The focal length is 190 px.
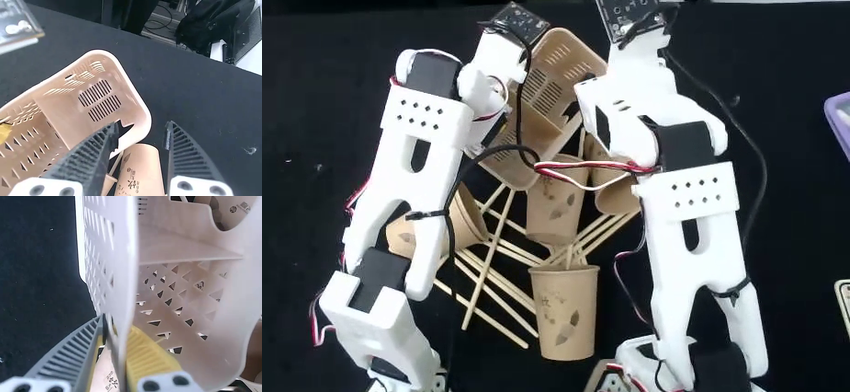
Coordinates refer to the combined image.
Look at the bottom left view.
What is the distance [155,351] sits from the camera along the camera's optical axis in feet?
0.32

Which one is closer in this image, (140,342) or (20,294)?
(140,342)

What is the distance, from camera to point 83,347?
0.10m

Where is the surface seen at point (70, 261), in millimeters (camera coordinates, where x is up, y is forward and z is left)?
(47, 279, 89)

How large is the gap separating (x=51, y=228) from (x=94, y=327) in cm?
20.8

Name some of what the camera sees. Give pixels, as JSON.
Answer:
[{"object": "beige basket", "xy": [185, 247]}]

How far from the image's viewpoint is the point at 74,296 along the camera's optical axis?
11.30 inches

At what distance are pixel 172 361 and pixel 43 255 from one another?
0.25 m

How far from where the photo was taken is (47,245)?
0.904 ft

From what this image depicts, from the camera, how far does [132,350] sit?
9.8 cm

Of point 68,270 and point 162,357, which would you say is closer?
point 162,357

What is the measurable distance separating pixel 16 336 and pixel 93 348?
259mm

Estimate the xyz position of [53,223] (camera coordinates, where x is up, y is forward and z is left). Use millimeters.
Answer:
(100, 269, 110)

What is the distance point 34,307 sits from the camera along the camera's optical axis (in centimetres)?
29.4

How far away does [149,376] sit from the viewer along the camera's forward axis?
0.257ft

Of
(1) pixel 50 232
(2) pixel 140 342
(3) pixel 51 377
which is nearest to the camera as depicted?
(3) pixel 51 377

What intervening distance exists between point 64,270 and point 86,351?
20.7 cm

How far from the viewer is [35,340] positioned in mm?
305
